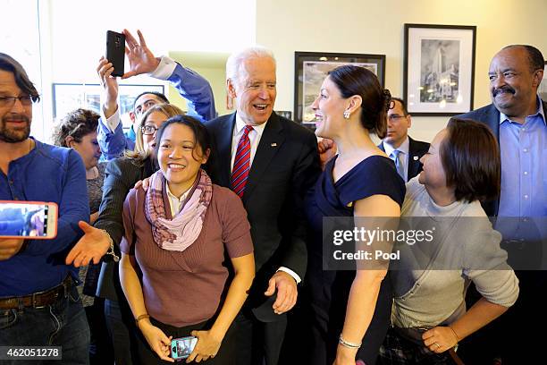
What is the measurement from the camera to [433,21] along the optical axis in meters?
4.28

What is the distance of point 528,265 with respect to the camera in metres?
2.16

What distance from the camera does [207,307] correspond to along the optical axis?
1513 mm

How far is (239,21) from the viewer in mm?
4738

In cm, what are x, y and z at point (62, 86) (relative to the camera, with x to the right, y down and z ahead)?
(-225, -102, 449)

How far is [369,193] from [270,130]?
61 centimetres

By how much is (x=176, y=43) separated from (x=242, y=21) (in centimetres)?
77

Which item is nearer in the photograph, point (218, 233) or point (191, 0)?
point (218, 233)

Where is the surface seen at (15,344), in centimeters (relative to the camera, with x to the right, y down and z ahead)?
(-87, 55, 143)

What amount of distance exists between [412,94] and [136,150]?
10.5 feet

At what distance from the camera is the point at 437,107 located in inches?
172

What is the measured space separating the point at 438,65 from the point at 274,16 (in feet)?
5.66

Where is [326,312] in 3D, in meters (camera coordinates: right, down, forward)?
(0.20, 0.48, 1.56)

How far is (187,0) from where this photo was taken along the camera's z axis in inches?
185

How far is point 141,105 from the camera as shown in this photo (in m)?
2.61

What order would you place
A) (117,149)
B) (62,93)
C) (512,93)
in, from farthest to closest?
(62,93) > (117,149) > (512,93)

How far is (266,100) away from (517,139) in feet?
4.48

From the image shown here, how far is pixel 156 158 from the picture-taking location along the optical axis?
174 cm

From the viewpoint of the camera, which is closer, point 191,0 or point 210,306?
point 210,306

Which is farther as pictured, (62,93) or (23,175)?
(62,93)

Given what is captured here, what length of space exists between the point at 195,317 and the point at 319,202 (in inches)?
23.8

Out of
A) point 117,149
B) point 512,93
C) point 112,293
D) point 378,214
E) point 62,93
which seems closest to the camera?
point 378,214

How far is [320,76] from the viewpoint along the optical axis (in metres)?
4.18
